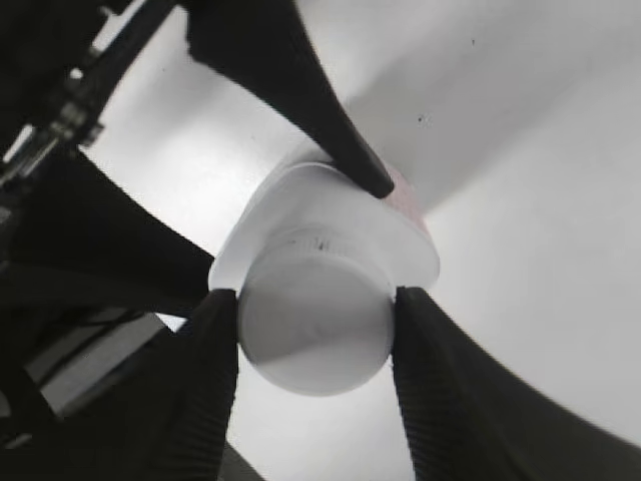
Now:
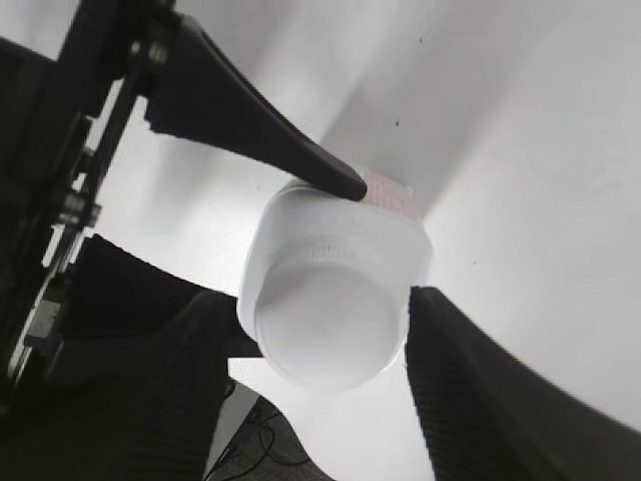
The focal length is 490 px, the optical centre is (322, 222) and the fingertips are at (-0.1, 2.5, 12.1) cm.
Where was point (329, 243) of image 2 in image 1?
[338, 236]
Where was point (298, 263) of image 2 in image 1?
[301, 250]
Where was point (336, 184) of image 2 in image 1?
[361, 176]
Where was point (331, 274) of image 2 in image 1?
[333, 270]
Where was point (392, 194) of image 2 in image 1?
[407, 197]
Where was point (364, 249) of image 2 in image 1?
[374, 251]
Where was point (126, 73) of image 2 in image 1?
out of view
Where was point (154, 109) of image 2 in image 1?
[197, 31]
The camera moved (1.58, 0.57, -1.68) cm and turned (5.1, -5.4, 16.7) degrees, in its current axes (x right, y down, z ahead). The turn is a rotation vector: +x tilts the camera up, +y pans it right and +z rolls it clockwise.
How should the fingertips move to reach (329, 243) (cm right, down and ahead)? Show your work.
In image 1: (338, 236)
Lens distortion: small
Without the rotation = (338, 236) rotated by (-5.1, 5.4, -16.7) degrees = (394, 268)
Shift in x = 394 - 329 = 65 px
Pixels from centre = 394 - 322 = 72 px
Depth = (focal length · move right - pixels from centre · move ahead) / shift = (490 · 1.58 - 72 · (-1.68)) / 65 = (774.2 - (-120.96)) / 65 = 895.16 / 65 = 13.8 cm
Right of the camera = (x - centre x) · depth / focal length = (329 - 322) · 13.8 / 490 = 0.2 cm
Down from the camera = (y - centre y) · depth / focal length = (243 - 222) · 13.8 / 490 = 0.6 cm
From the fingertips = (right, down, depth) - fingertips = (0.2, 0.6, 13.8) - (-0.1, 2.5, 12.1) = (0.3, -1.9, 1.7) cm
Would the fingertips close on that exact spot? no
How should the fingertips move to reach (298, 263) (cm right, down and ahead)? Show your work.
In image 1: (301, 250)
Lens distortion: small
Without the rotation = (301, 250) rotated by (-5.1, 5.4, -16.7) degrees = (362, 292)
Shift in x = 362 - 298 = 64 px
Pixels from centre = 362 - 322 = 40 px
Depth = (focal length · move right - pixels from centre · move ahead) / shift = (490 · 1.58 - 40 · (-1.68)) / 64 = (774.2 - (-67.2)) / 64 = 841.4 / 64 = 13.1 cm
Right of the camera = (x - centre x) · depth / focal length = (298 - 322) · 13.1 / 490 = -0.6 cm
Down from the camera = (y - centre y) · depth / focal length = (263 - 222) · 13.1 / 490 = 1.1 cm
From the fingertips = (right, down, depth) - fingertips = (-0.6, 1.1, 13.1) - (-0.1, 2.5, 12.1) = (-0.5, -1.4, 1.0) cm
Would the fingertips close on that exact spot? no
